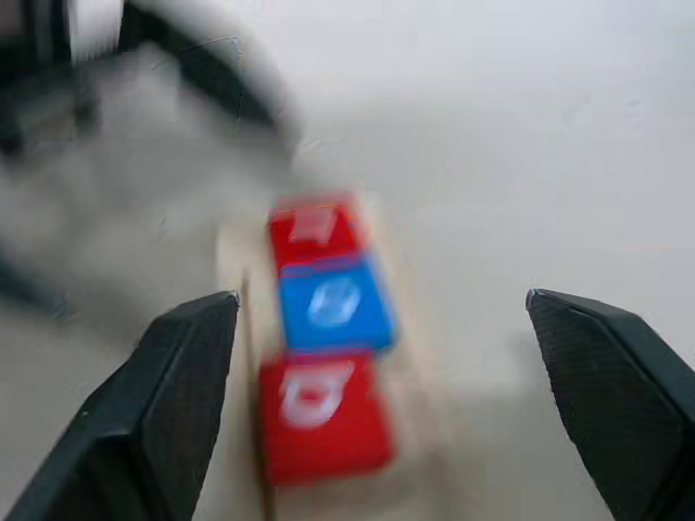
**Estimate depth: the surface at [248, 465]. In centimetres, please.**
The surface at [248, 465] sits 10 centimetres from the camera.

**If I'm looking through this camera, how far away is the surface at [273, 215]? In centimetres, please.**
In camera coordinates, the surface at [273, 215] has a depth of 15 centimetres.

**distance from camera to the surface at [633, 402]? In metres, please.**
The surface at [633, 402] is at a depth of 0.07 metres.

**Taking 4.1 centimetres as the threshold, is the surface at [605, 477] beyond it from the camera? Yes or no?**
yes

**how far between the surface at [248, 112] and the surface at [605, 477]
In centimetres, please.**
Straight-line distance, the surface at [248, 112] to the surface at [605, 477]: 12 centimetres.

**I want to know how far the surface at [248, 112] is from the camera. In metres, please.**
The surface at [248, 112] sits 0.13 metres from the camera.

